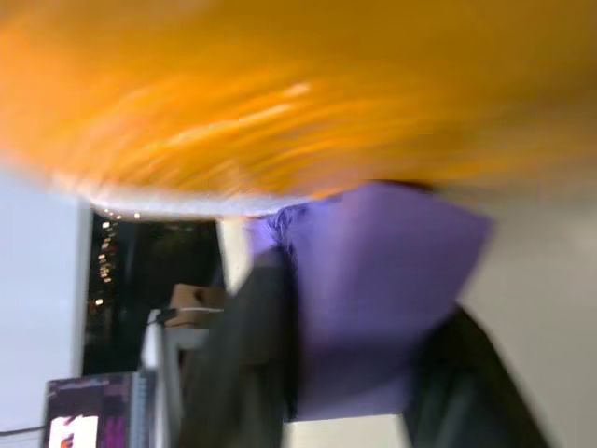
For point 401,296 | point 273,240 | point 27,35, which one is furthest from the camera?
point 273,240

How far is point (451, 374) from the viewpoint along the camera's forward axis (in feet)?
0.20

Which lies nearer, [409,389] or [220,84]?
[220,84]

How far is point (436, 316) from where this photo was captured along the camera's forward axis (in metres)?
0.06

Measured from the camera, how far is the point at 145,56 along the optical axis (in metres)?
0.04

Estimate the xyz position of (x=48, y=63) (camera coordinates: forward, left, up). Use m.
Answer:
(0.039, 0.027, 0.018)

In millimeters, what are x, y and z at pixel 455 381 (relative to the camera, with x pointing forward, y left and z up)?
(61, -26, -26)

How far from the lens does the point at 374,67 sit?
0.04 meters

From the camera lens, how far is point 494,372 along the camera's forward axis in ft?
0.20

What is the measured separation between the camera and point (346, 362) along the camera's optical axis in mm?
63

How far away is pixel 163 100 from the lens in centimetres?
4.6

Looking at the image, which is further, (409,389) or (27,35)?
(409,389)

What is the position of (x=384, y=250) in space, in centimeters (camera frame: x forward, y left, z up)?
(5.5, -1.3, -0.4)

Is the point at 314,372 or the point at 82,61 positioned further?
the point at 314,372

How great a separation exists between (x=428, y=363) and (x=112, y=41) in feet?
0.22

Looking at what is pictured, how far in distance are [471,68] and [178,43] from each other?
0.03 metres

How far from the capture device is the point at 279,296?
2.62 inches

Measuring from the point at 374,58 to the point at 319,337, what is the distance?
1.68 inches

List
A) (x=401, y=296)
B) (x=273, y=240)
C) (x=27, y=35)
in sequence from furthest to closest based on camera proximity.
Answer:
(x=273, y=240) → (x=401, y=296) → (x=27, y=35)

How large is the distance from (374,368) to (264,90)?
0.05 metres

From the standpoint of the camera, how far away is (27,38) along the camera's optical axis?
37mm

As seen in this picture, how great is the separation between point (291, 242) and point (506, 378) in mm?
45

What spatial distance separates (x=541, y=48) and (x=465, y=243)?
0.03 meters
